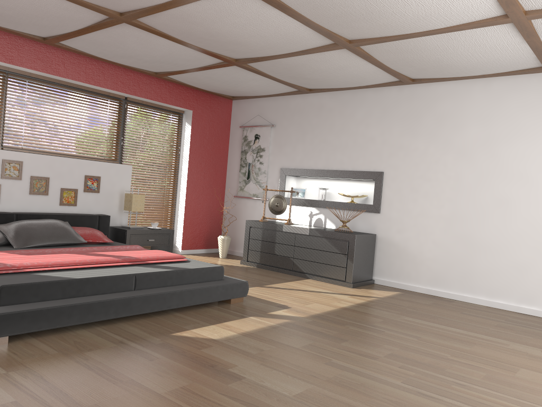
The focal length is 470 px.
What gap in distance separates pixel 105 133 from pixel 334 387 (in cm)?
468

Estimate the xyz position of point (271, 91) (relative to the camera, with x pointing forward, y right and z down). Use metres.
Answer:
(6.27, 0.00, -1.50)

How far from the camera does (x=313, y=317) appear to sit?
3.86 meters

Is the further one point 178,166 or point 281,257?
point 178,166

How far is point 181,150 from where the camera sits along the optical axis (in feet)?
22.8

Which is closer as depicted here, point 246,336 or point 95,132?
point 246,336

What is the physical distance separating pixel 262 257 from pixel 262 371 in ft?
11.9

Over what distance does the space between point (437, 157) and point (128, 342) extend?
155 inches

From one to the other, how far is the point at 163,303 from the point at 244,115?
4.35 metres

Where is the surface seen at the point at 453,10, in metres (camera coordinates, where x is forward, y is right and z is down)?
(3.26, 1.27, -1.34)

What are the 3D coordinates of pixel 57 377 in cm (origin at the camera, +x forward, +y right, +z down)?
(228, -103, 84)

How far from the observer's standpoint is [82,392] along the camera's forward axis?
2138mm

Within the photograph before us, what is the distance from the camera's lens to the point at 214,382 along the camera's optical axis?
2.37 meters

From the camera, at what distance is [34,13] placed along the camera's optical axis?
3.96 m

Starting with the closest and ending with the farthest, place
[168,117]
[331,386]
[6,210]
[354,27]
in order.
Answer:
[331,386] < [354,27] < [6,210] < [168,117]

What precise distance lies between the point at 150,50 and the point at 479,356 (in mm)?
4026

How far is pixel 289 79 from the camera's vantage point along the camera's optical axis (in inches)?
218

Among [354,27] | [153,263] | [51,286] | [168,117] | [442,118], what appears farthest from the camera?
[168,117]

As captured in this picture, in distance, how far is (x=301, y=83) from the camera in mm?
5700

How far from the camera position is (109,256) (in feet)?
12.6

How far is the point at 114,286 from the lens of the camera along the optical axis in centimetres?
331

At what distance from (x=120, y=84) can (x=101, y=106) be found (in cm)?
37

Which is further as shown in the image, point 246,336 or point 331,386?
point 246,336
